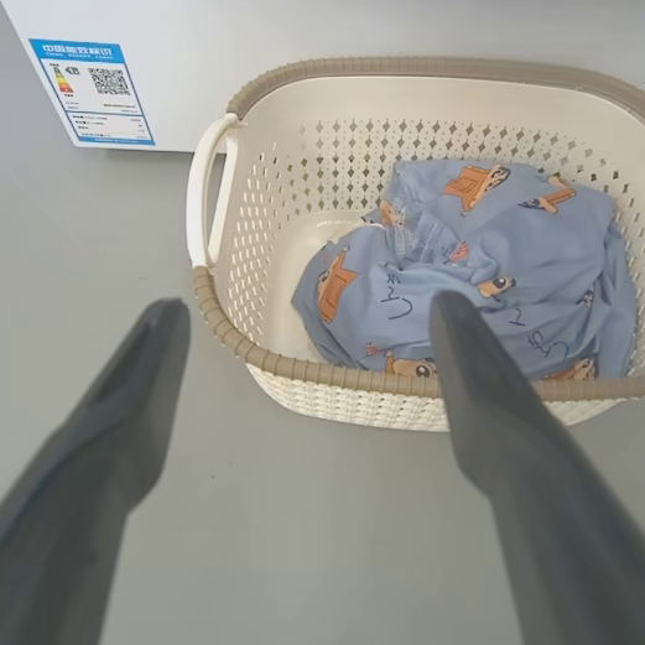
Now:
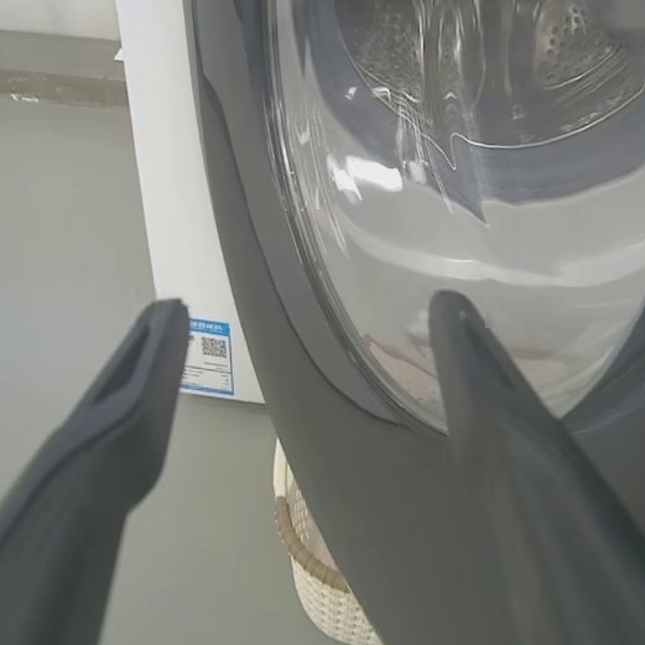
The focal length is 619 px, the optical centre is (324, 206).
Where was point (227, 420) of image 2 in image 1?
[145, 176]
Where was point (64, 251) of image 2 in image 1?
out of view
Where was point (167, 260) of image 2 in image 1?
out of view
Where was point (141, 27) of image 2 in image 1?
out of view
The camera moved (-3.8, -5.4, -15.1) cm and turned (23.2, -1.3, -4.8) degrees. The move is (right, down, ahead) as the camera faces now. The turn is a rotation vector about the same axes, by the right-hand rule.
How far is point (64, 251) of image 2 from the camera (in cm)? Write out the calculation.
In image 1: out of view, so can't triangulate
Estimated depth ≈ 85.0 cm
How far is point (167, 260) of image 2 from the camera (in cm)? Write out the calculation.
In image 1: out of view, so can't triangulate
Estimated depth ≈ 54.5 cm
